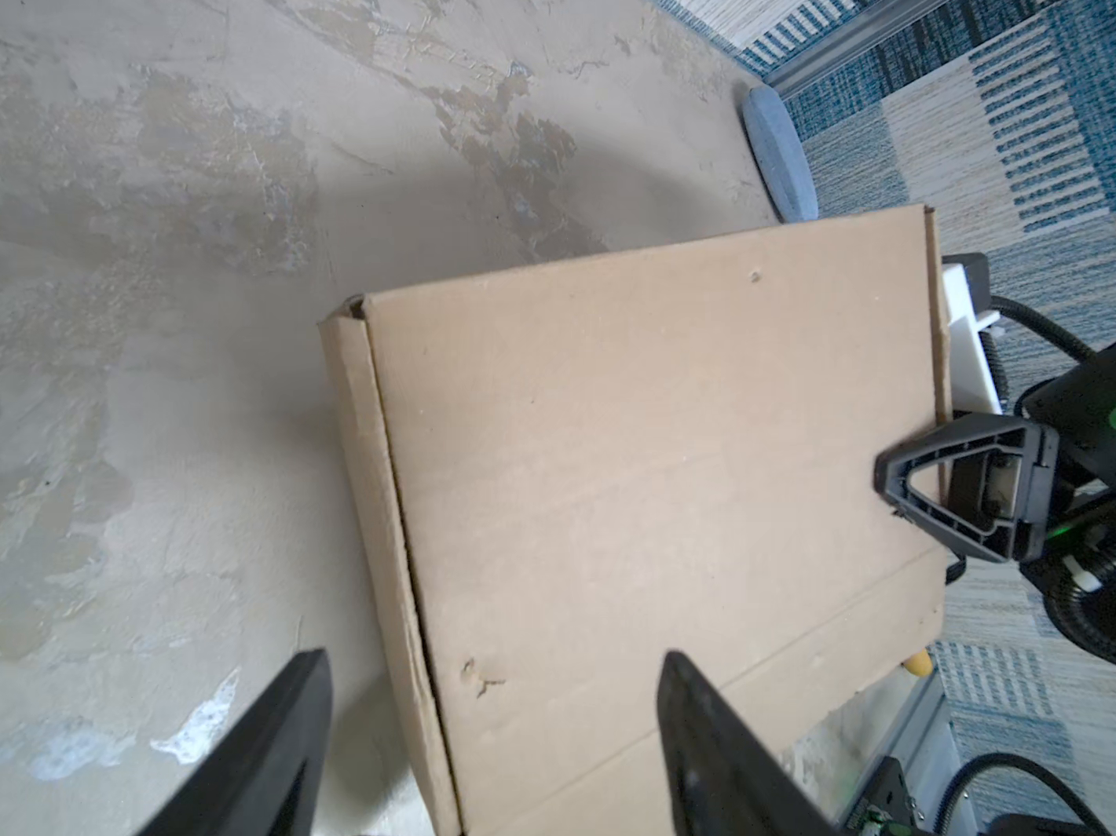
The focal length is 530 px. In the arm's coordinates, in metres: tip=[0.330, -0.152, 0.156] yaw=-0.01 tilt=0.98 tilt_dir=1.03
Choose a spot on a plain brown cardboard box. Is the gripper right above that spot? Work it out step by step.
Plain brown cardboard box: pixel (616, 426)
Where the gripper would land: (259, 628)
Gap right in the image: about 0.075 m
Gap up in the image: about 0.061 m
Image right, in the arm's axes = (cos(yaw), sin(yaw)) = (cos(-0.01), sin(-0.01)) = (1.000, -0.010)
Image up, in the arm's axes = (-sin(yaw), cos(yaw)) = (0.010, 1.000)
Move = gap right * image right + gap up * image up = 0.075 * (1.000, -0.010) + 0.061 * (0.010, 1.000) = (0.076, 0.060) m
New position = tip + move = (0.330, -0.152) + (0.076, 0.060) = (0.406, -0.092) m
Length of the move = sqrt(0.076^2 + 0.060^2) = 0.097 m
Lined up (within 0.02 m)? 0.097 >= 0.02, so no
